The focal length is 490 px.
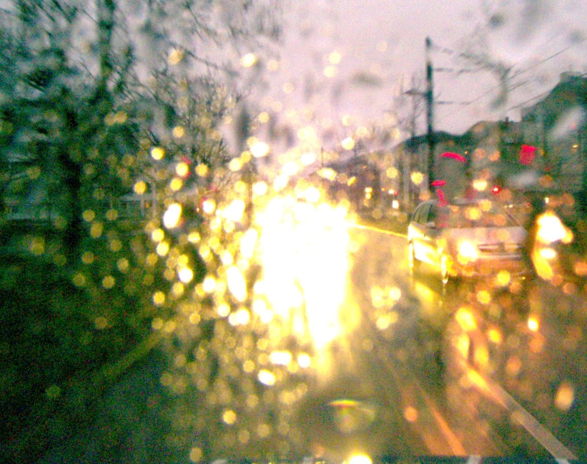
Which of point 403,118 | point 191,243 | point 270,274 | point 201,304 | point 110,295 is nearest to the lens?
point 201,304

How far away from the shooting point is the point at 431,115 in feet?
67.2

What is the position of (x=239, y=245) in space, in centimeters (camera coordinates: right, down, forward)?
(-212, 51, 2025)

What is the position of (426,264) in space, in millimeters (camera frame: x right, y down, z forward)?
(2836, 658, 10346)

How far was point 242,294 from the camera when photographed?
970 centimetres

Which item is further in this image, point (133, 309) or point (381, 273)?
point (381, 273)

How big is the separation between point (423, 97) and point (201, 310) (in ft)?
51.2

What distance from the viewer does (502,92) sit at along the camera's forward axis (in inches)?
554

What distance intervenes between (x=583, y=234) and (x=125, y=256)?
17762 mm

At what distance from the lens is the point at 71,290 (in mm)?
10175

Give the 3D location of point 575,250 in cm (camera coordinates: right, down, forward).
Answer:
(824, 52, 1406)

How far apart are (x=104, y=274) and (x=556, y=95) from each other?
79.1m

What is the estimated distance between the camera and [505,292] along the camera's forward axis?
29.4ft

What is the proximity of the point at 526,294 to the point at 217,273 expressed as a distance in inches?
265

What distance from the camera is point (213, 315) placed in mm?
7947

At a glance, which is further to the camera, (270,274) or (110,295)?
(270,274)

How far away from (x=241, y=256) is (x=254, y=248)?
11.8 ft

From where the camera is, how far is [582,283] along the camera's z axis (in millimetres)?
8519

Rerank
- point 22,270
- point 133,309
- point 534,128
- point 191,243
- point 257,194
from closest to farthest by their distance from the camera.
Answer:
point 133,309 → point 22,270 → point 191,243 → point 257,194 → point 534,128

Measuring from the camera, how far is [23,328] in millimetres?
7045

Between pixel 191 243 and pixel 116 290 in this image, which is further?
pixel 191 243

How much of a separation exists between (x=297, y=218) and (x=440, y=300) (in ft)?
37.4

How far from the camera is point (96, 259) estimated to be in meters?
16.1
